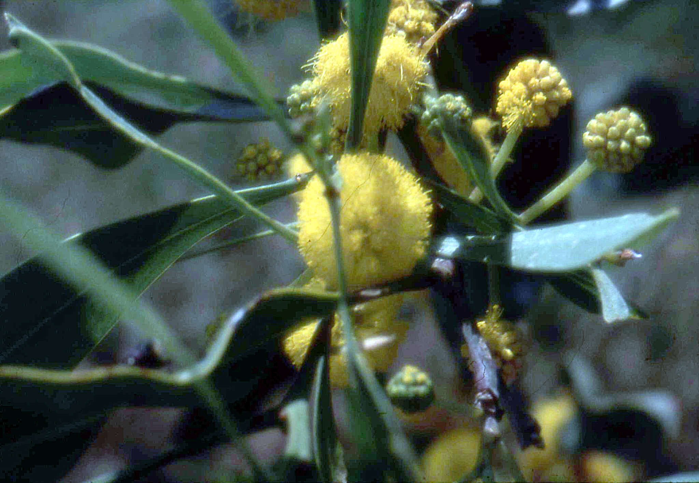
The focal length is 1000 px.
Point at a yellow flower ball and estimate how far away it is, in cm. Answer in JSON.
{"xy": [366, 222], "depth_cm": 8.4}
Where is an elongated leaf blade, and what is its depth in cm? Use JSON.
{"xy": [557, 242], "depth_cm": 7.8}
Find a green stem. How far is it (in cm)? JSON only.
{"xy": [231, 243], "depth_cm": 10.1}
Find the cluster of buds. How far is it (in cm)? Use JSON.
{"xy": [502, 342], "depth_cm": 9.2}
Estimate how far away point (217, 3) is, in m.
0.12
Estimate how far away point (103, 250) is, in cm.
9.3
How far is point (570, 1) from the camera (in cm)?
11.0
